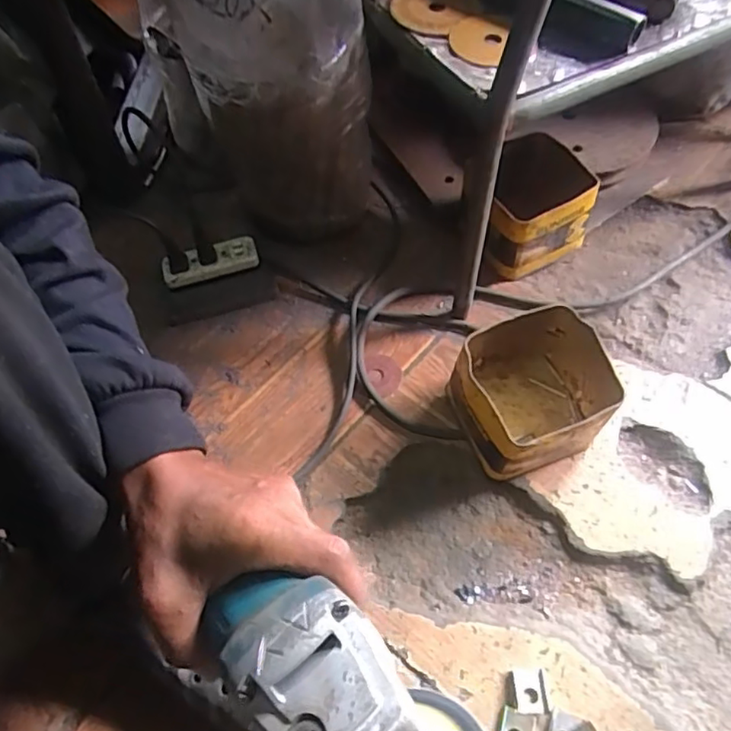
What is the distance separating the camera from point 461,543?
1.824ft

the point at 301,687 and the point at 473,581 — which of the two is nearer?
the point at 301,687

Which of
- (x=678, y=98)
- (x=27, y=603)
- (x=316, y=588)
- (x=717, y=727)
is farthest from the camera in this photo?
(x=678, y=98)

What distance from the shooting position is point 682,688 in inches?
18.88

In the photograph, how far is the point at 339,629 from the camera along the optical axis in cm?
25.4

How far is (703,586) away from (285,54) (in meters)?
0.585

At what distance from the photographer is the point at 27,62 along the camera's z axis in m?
0.609

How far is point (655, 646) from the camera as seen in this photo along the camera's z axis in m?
0.496

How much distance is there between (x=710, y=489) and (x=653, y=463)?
0.171 ft

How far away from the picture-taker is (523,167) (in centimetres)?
68.7

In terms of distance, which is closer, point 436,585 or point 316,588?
point 316,588

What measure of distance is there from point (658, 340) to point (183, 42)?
22.43 inches

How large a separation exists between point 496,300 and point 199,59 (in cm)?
39.0

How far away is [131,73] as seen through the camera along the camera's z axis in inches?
34.71

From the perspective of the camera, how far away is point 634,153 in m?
0.771

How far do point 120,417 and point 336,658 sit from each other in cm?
17.1

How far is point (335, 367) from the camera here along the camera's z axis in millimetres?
644

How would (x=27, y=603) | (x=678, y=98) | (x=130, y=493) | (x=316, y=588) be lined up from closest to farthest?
(x=316, y=588), (x=130, y=493), (x=27, y=603), (x=678, y=98)

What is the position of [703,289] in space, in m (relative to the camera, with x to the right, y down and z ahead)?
(0.395, -0.088, 0.702)

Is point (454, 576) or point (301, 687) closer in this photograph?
point (301, 687)

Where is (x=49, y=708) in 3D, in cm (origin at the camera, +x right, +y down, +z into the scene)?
(-25.8, 28.0, 47.6)

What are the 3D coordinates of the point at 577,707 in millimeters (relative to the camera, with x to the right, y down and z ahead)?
(166, 268, 463)

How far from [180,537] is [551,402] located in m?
0.415
